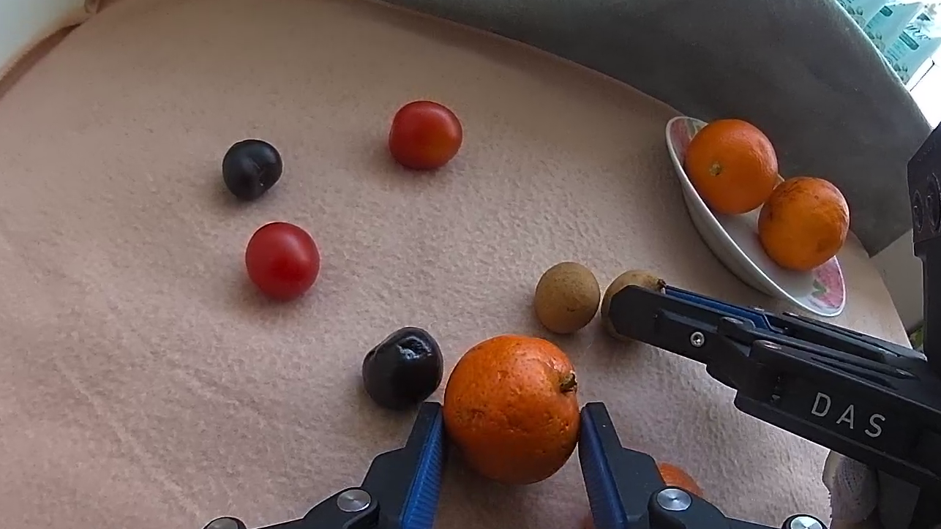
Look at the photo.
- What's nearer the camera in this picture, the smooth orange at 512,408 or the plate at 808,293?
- The smooth orange
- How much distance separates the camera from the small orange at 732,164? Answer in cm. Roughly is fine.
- About 24cm
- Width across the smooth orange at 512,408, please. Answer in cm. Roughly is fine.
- About 3cm
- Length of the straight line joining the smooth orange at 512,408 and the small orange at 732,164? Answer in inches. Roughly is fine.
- About 9in
